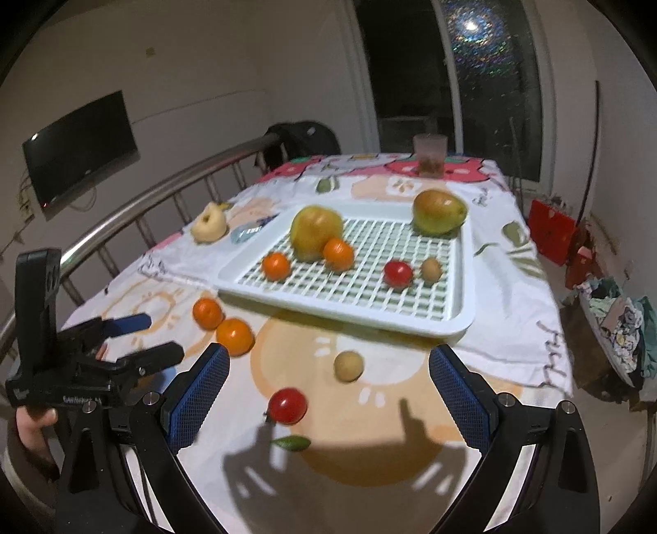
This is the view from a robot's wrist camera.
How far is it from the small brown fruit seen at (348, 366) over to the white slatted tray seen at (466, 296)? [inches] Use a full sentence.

The small brown fruit seen at (348, 366) and the white slatted tray seen at (466, 296) are 4.8 inches apart.

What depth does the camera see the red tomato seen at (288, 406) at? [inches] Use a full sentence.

The red tomato seen at (288, 406) lies at roughly 6.7 inches from the camera.

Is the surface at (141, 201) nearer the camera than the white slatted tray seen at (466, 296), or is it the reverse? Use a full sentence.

Depth-wise, of the surface at (141, 201) and the white slatted tray seen at (466, 296), the nearer is the white slatted tray seen at (466, 296).

